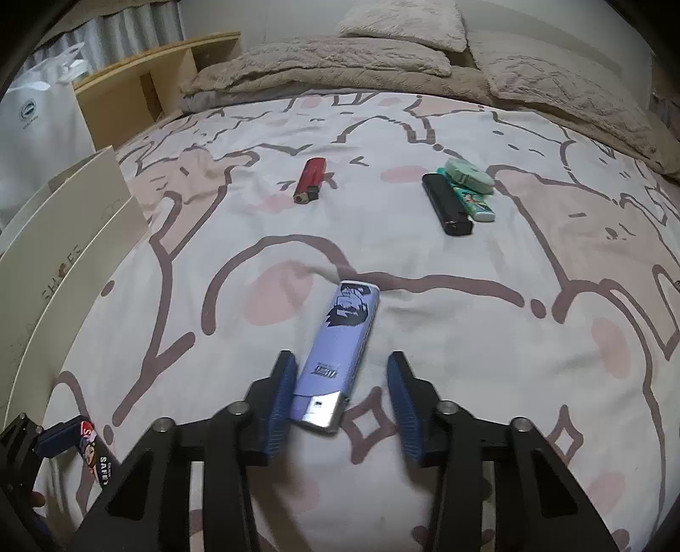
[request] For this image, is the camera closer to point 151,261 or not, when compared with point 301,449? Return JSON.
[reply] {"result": false}
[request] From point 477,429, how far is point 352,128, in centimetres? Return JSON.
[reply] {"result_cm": 37.4}
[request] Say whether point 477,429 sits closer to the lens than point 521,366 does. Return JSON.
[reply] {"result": true}
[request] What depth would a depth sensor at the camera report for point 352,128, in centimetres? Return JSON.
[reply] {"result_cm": 31.8}
